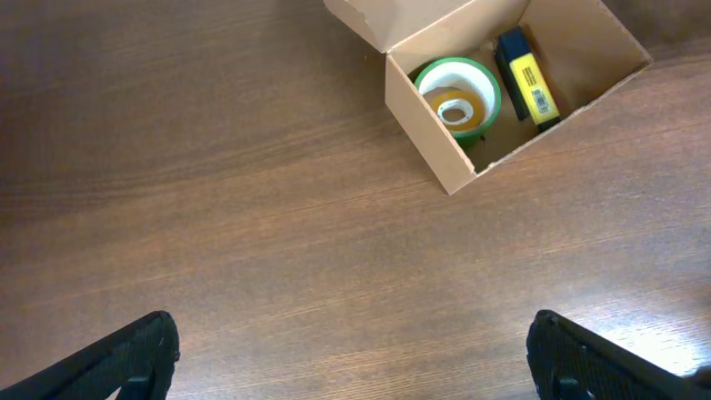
Can you tell me if the box near (591,56) is right or left of the lid near (386,21) in this shot?
Right

To get to the box near (591,56) in this view, which way must the small yellow tape roll near (460,100) slide, left or right?
Right

do the fingertips undershoot the lid near (386,21) when the gripper goes 450 millimeters forward? Write 1 for yes and 0 for no.
0

Hey, if I nudge the gripper 780 millimeters forward, are the fingertips going to end up short of the box near (591,56)? Write 1 for yes and 0 for no.
0

Based on this camera view, which vertical direction (down or up) increases the gripper's clearance from the box near (591,56)?
Down

Using the lid near (386,21) as the origin, is the small yellow tape roll near (460,100) up or down along the image's vertical axis?
Down

